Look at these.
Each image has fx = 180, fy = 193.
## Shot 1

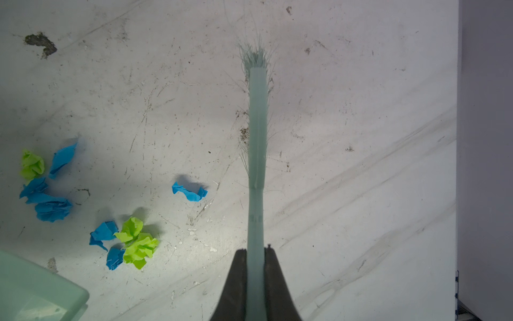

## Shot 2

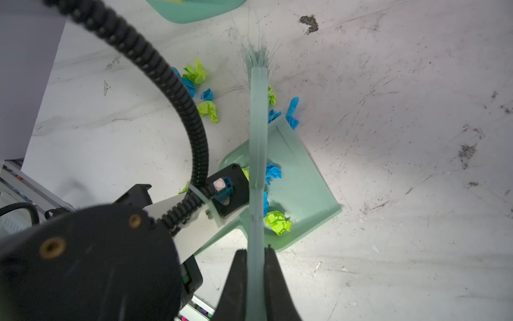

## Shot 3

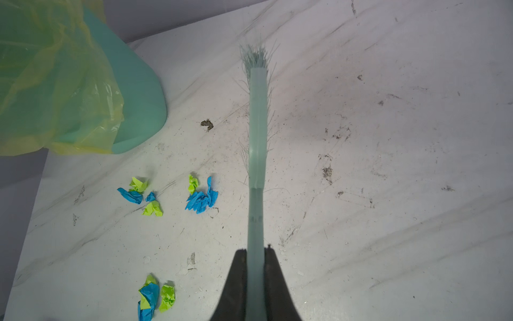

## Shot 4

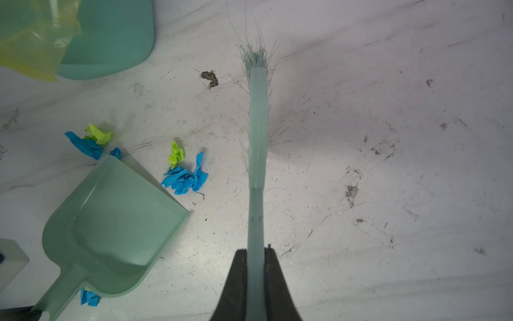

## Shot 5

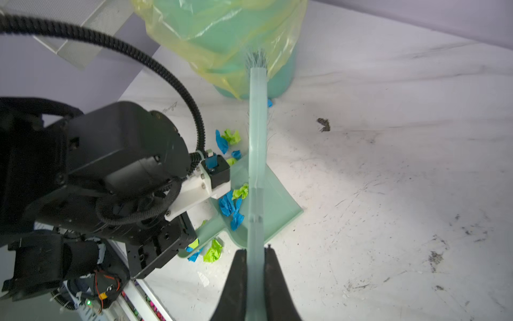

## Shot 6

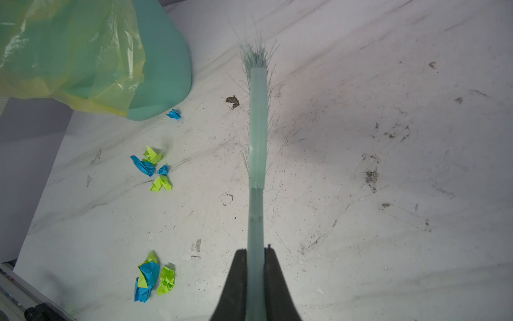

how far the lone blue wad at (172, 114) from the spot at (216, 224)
9.0 inches or so.

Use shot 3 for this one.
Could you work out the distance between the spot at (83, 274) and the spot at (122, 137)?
That's roughly 11.7 inches.

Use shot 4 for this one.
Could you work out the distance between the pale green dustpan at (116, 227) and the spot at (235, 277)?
Close to 11.1 inches.

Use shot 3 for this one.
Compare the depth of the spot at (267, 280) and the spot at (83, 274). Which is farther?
The spot at (83, 274) is deeper.

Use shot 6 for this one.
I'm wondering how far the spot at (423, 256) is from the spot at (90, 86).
I'd say 18.2 inches.

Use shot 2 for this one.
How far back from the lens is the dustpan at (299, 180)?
The camera is 10.2 inches from the dustpan at (299, 180).

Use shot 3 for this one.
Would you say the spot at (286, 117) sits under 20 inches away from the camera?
yes

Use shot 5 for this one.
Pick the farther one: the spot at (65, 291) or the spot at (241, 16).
Probably the spot at (65, 291).

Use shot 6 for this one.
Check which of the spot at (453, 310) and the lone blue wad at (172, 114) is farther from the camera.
The lone blue wad at (172, 114) is the farther one.

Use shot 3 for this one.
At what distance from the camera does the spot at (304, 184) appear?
Approximately 12.0 inches.

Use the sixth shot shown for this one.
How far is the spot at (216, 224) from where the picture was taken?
Depth: 11.7 inches.

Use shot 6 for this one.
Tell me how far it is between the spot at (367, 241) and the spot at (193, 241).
approx 10.1 inches

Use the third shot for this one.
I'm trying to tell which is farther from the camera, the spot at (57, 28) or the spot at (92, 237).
Farther: the spot at (92, 237)

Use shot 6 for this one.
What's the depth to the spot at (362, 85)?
Its depth is about 10.7 inches.

